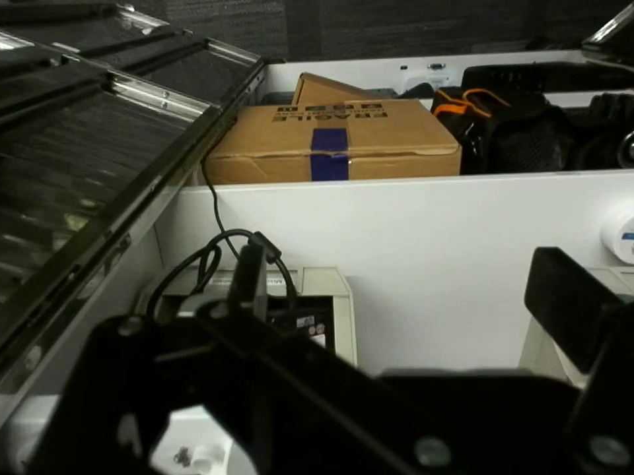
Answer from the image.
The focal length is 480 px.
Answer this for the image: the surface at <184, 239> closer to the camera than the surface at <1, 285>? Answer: nope
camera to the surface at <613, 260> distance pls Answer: 0.549 m
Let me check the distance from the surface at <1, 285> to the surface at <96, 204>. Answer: 0.124 m
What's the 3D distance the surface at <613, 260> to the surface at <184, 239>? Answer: 0.489 m
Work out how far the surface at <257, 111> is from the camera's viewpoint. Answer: 0.886 m
